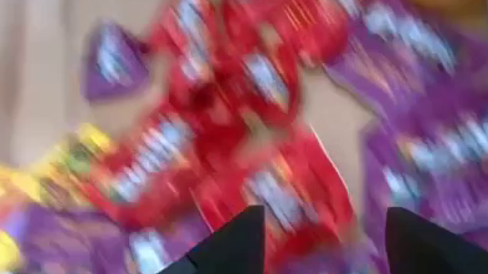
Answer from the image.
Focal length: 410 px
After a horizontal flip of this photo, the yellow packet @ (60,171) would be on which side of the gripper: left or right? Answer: right
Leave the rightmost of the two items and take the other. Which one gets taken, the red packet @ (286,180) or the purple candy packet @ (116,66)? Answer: the purple candy packet
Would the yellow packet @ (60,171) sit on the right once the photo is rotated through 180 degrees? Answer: yes
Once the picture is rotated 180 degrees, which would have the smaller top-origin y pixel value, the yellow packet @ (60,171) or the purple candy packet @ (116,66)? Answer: the yellow packet
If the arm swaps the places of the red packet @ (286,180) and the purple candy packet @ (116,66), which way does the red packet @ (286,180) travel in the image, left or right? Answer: left
